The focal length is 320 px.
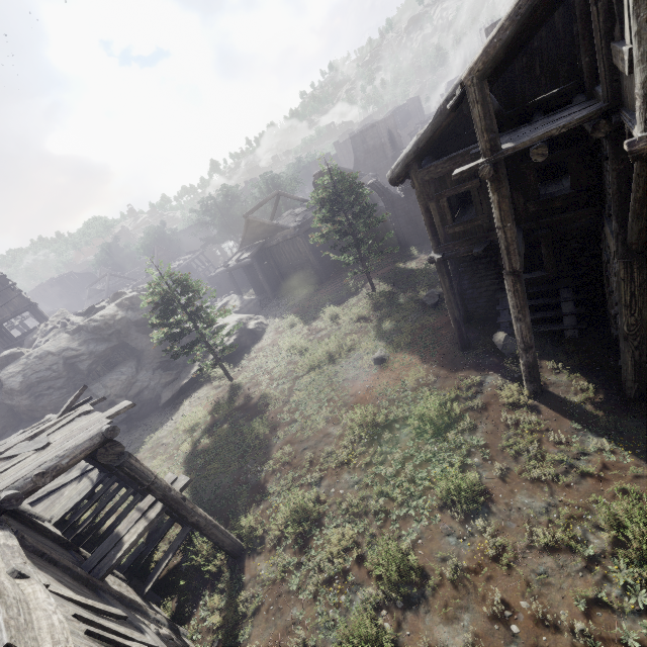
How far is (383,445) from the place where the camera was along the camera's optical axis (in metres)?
10.9

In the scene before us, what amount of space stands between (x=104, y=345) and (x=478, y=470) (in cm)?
2294

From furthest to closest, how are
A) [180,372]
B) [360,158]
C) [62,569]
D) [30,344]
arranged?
[360,158] → [30,344] → [180,372] → [62,569]

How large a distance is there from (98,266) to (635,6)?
95920 millimetres

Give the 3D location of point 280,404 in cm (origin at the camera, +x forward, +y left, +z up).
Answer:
(1555, 206, -391)

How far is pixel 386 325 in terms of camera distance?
1775 cm

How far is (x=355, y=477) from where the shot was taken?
1031cm

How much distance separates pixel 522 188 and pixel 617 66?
4.27 meters

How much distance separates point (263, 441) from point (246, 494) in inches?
97.4

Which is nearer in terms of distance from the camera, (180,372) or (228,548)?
(228,548)

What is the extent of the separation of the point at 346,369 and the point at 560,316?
9158 mm

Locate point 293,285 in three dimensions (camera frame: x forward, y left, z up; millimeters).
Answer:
(31797, 2931, 3726)

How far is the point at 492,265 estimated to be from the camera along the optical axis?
1317 cm

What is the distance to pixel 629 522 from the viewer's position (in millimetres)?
6086

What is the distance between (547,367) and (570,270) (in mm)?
3959

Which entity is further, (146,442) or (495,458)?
(146,442)

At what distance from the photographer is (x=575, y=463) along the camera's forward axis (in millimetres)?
7953

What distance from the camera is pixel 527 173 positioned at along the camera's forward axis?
905 cm

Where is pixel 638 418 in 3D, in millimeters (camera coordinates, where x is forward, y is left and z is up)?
(8250, -8031, -2411)

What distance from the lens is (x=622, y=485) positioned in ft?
23.4

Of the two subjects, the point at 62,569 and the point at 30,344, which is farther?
the point at 30,344

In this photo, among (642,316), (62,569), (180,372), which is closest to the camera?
(62,569)

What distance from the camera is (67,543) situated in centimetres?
850
